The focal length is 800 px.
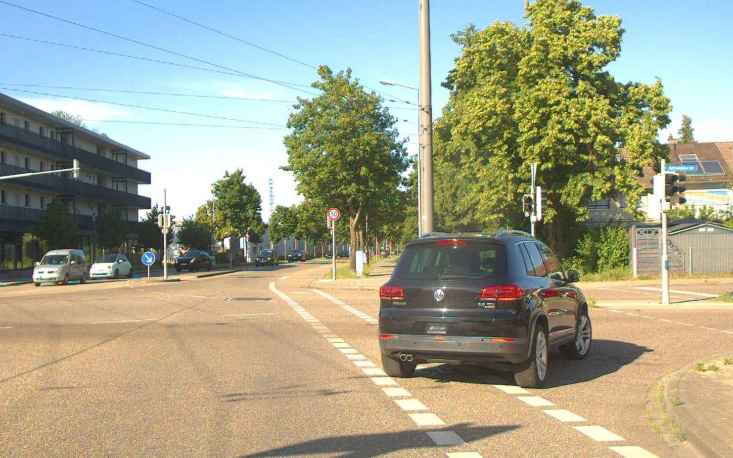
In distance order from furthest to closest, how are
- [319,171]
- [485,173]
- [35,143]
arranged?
[35,143] > [319,171] > [485,173]

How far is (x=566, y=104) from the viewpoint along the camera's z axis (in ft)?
100

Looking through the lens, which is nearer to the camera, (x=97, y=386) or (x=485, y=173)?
(x=97, y=386)

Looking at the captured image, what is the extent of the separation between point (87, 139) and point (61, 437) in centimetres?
7765

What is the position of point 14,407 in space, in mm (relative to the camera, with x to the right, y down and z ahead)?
(-3355, 1622, 7478)

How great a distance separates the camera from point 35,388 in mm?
8465

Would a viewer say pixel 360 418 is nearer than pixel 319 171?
Yes

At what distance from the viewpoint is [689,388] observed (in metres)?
8.02

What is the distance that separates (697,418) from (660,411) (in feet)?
2.58

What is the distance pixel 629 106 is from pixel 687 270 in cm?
656

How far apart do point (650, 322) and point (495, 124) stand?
51.8 feet

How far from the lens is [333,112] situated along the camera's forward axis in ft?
163

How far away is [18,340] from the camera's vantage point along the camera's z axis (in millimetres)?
12768

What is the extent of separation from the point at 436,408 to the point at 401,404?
0.35m

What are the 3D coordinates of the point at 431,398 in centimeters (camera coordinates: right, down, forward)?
(65, 162, 799)

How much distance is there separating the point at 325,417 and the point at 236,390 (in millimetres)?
1620

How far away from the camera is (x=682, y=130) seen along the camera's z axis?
240ft

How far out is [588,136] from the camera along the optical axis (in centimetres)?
3016

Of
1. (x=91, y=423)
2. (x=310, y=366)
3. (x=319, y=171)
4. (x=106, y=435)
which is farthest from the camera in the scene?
(x=319, y=171)

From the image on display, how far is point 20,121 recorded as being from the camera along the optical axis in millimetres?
64236

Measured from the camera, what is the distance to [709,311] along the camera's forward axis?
17.9 metres

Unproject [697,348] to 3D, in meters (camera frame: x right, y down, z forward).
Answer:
(4.90, 1.70, 11.95)
